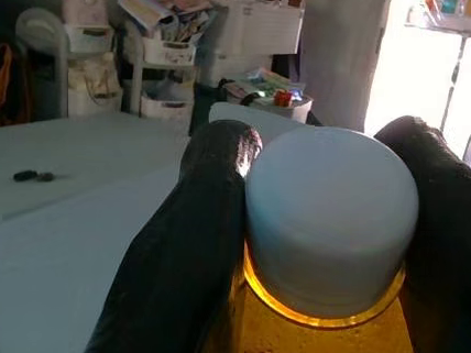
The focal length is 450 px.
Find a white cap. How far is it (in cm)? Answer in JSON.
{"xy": [331, 197], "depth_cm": 6.6}
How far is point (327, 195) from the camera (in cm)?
6.6
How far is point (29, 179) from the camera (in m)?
0.941
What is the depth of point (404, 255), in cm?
6.8
